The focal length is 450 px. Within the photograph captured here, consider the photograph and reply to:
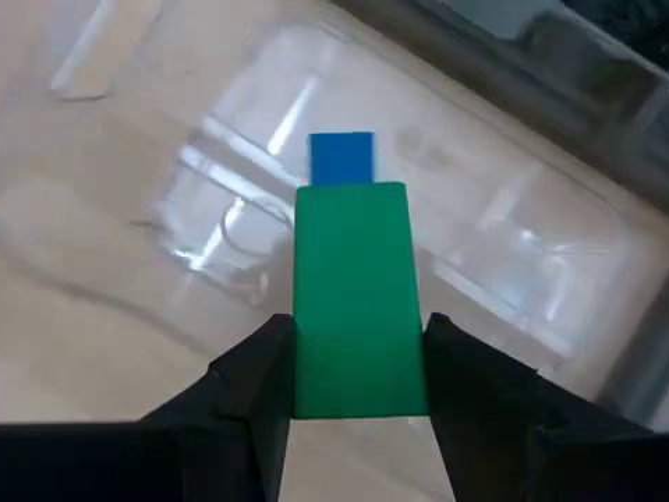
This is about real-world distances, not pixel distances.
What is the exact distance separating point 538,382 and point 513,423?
1.1 cm

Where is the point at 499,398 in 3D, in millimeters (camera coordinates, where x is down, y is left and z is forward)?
(22, -25, 69)

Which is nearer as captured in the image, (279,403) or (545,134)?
(279,403)

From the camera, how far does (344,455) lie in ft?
0.79

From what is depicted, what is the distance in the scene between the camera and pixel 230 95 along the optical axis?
237 mm

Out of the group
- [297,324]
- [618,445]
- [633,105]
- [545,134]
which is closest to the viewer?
[618,445]

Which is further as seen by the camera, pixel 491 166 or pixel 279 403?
pixel 491 166

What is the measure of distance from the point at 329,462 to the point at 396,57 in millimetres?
219

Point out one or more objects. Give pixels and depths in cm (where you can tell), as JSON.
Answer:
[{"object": "small blue block", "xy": [342, 158]}, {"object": "green bar", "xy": [353, 301], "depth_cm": 10.4}, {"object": "clear tray", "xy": [152, 181]}]

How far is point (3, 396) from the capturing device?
0.23m

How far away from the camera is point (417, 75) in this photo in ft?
0.80

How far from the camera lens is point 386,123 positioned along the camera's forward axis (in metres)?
0.24

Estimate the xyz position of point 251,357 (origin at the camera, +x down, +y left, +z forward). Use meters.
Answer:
(0.019, 0.015, 0.078)

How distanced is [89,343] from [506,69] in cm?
25.8

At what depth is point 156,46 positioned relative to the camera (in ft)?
0.77

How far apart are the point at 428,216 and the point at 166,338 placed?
0.501ft

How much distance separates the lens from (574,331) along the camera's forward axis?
250 millimetres

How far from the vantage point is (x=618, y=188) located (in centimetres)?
25.2
